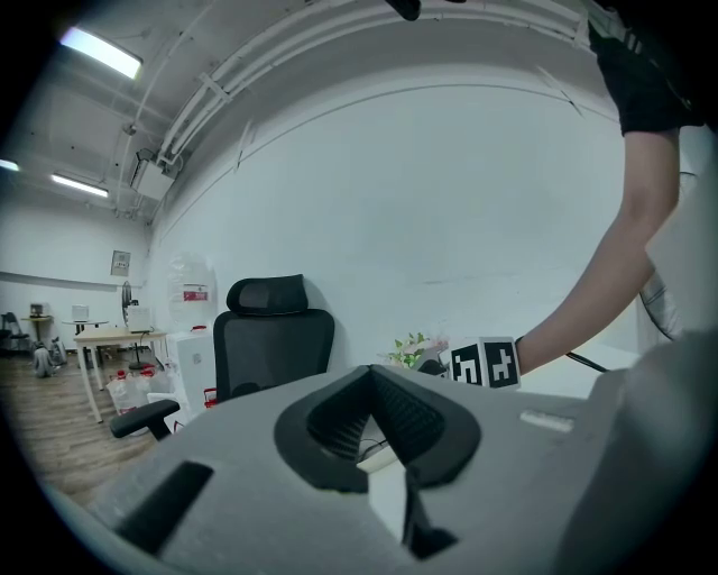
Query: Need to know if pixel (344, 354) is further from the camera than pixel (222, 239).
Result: no
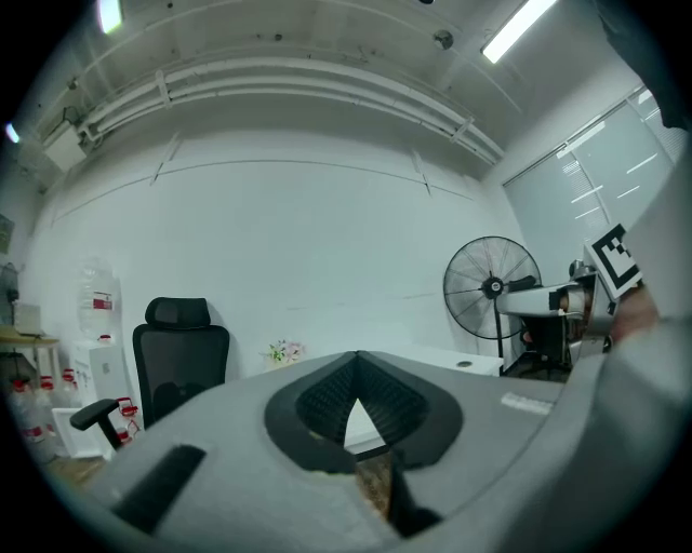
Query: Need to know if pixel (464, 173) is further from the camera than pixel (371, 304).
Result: yes
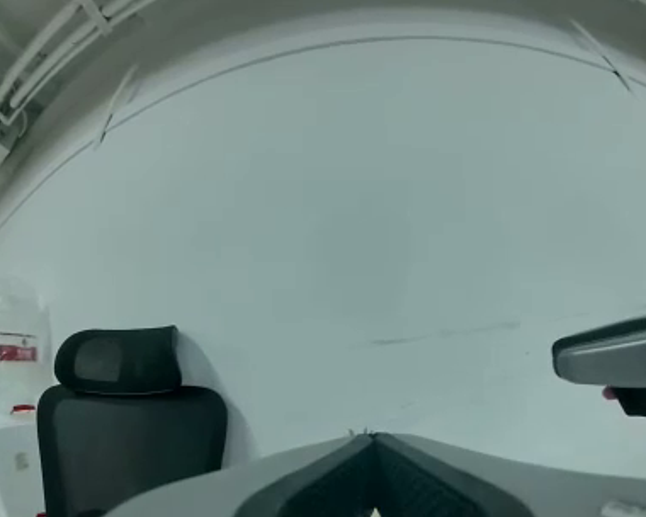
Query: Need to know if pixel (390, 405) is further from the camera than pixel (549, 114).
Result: no
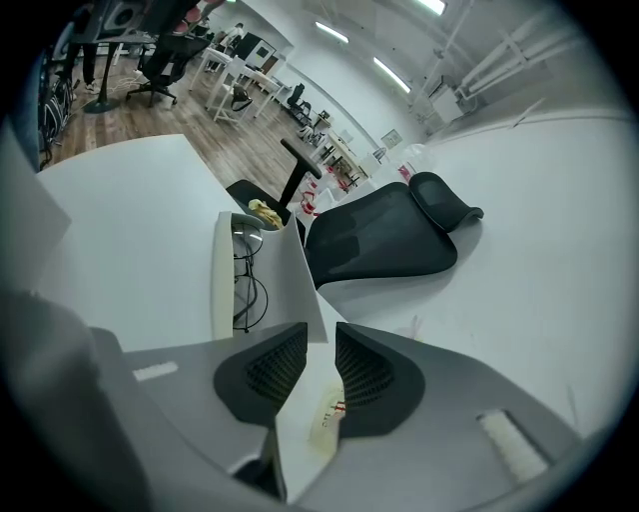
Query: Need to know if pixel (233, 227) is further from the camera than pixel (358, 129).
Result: no
